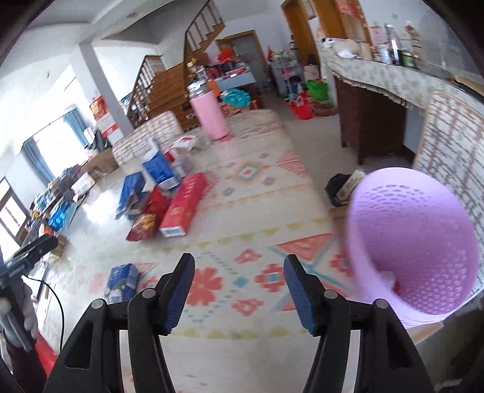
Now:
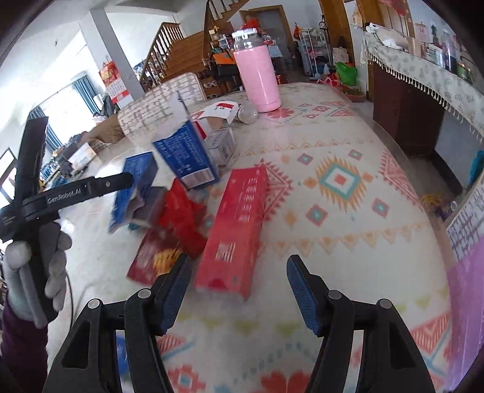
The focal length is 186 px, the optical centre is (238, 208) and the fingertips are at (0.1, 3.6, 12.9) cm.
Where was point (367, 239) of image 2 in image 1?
[254, 198]
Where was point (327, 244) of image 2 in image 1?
[230, 204]
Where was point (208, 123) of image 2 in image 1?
[176, 151]
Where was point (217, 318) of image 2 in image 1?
[170, 246]
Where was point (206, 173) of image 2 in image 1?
[173, 181]
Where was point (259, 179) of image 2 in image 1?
[198, 178]
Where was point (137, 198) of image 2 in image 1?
[134, 195]
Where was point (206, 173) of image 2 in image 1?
[173, 180]
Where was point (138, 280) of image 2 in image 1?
[133, 239]
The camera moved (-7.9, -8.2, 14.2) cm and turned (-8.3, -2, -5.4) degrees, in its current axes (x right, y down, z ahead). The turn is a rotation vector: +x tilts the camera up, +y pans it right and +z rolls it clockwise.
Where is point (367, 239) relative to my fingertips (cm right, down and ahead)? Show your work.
Same point in image 1: (254, 198)
Lens distortion: too large to triangulate
Depth by eye ≈ 13.8 cm
Right of the camera ≈ 11.7 cm
Down from the camera ≈ 2.8 cm
Offset = (right, down, depth) − fingertips = (11.7, 2.8, 13.8) − (0.1, 3.6, 12.9) = (11.6, -0.8, 0.9) cm
Between the fingers? no
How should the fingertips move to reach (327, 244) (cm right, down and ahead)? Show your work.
Same point in image 1: (230, 204)
Lens distortion: too large to triangulate
Depth by eye ≈ 14.9 cm
Right of the camera ≈ 7.8 cm
Down from the camera ≈ 3.2 cm
Offset = (right, down, depth) − fingertips = (7.8, 3.2, 14.9) − (0.1, 3.6, 12.9) = (7.7, -0.4, 2.0) cm
Between the fingers? no
